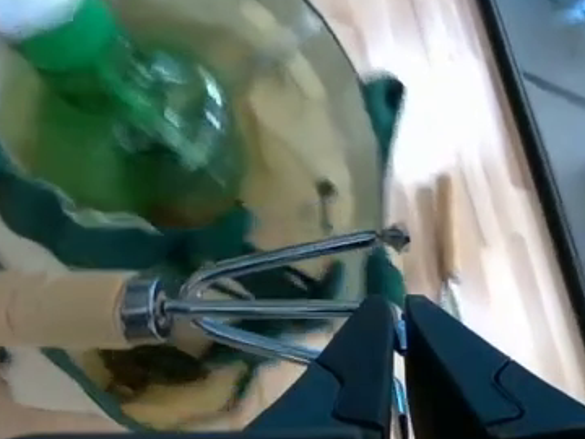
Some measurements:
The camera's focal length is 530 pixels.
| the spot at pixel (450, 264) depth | 45 centimetres |
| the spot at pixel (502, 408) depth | 6 centimetres |
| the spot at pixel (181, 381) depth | 23 centimetres |
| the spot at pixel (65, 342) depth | 12 centimetres |
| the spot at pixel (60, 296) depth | 11 centimetres |
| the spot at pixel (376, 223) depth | 24 centimetres |
